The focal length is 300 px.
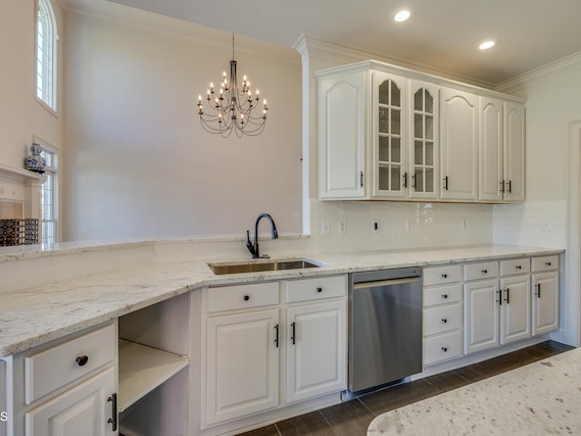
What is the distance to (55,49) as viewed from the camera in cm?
392

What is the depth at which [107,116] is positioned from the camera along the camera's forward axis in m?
4.22

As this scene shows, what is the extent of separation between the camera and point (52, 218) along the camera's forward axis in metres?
4.02

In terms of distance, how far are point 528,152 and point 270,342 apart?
3.26 meters

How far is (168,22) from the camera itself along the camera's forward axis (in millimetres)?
4235

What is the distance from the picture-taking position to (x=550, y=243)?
301 cm

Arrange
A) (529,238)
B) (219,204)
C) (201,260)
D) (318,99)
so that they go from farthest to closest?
(219,204) > (529,238) > (318,99) > (201,260)

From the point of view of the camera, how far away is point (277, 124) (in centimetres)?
524

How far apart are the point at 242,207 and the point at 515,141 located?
365cm

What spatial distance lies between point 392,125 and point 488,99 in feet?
3.88

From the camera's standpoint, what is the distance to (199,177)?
183 inches

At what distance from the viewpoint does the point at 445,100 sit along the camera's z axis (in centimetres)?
267

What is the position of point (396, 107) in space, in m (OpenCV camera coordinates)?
(0.86, -0.90, 2.46)

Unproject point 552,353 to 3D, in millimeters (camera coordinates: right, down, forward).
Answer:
(2332, 1210, 2728)

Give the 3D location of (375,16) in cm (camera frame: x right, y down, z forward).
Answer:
(62, -148, 221)

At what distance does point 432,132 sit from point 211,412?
2654mm

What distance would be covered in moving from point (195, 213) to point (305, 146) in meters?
2.71

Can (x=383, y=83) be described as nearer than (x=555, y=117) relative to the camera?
Yes

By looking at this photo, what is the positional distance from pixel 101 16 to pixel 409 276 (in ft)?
17.1

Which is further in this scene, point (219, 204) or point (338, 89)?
point (219, 204)

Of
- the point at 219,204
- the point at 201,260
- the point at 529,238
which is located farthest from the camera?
the point at 219,204

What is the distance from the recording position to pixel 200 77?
4653 millimetres

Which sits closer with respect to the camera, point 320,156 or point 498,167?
point 320,156
